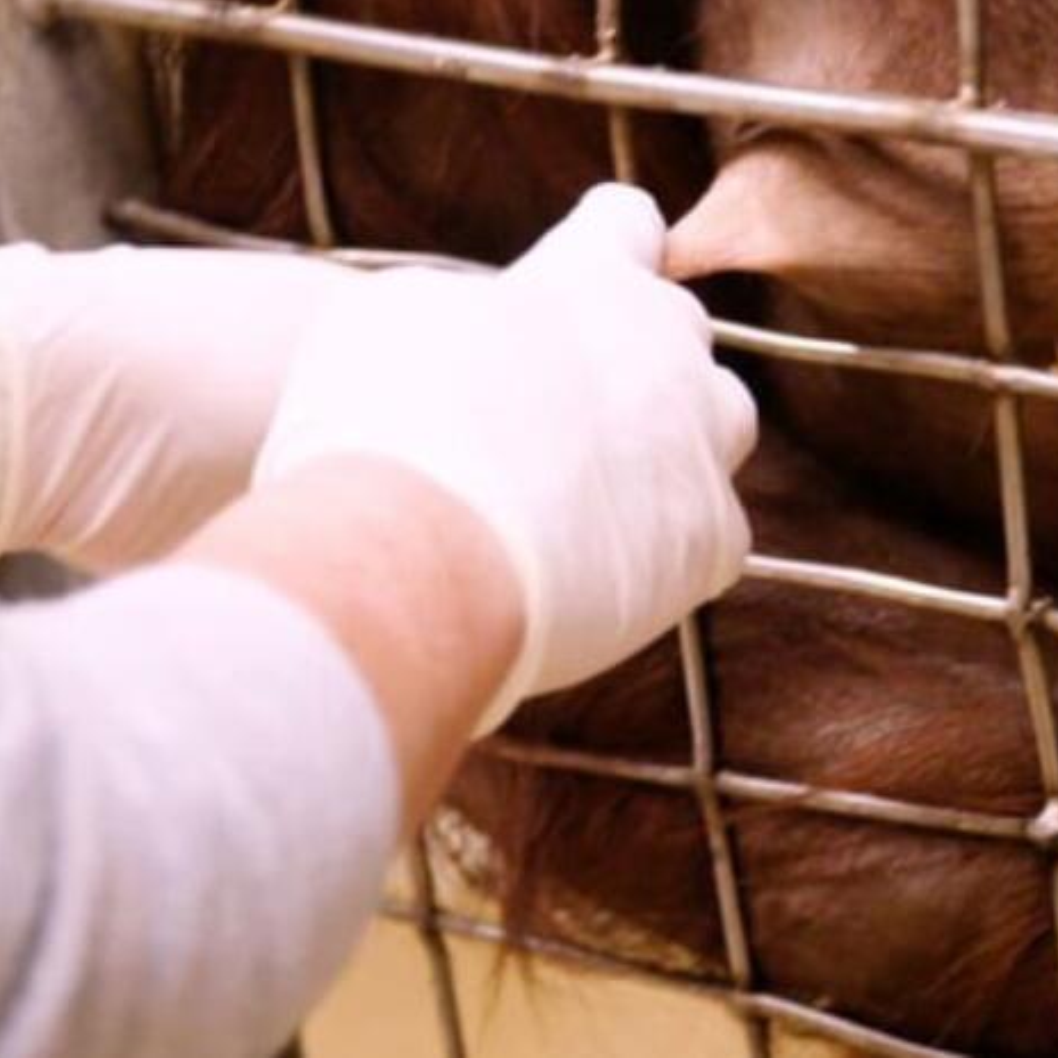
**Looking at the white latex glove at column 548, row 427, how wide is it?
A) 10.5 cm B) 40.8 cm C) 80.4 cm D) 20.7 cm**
A) 10.5 cm

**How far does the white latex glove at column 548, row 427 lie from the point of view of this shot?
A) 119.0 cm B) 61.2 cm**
A) 119.0 cm

